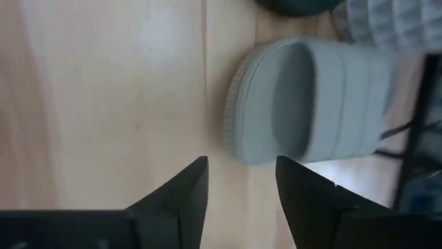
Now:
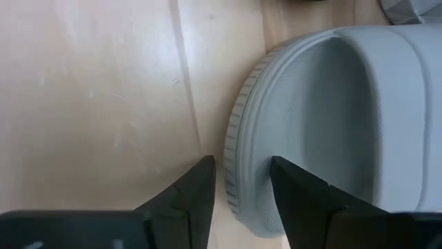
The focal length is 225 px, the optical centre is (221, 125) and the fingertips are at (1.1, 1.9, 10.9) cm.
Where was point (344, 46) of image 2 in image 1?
[304, 49]
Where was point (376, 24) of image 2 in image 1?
[328, 38]
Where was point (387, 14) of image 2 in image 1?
[339, 33]
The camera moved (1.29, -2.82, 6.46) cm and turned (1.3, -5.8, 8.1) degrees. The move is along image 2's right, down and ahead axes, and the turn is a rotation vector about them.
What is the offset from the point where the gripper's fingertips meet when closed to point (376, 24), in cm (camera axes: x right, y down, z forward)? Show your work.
Same point in image 1: (328, 38)
Lens distortion: small
Without the rotation = (328, 38) rotated by (-1.3, 5.8, -8.1) degrees = (342, 23)
Shift in x = 342 − 376 = -34 px
Pixels from centre = 342 − 221 = 121 px
Depth = (focal length × move right − pixels from centre × move ahead) ÷ shift = (225 × 1.29 − 121 × 6.46) ÷ (-34) = (290.25 − 781.66) ÷ (-34) = -491.41 ÷ (-34) = 14.5 cm
Right of the camera ≈ 10.2 cm
Down from the camera ≈ -6.6 cm
From the fingertips = (right, down, depth) − fingertips = (10.2, -6.6, 14.5) − (1.1, 1.9, 10.9) = (9.1, -8.5, 3.6) cm
Between the fingers? no
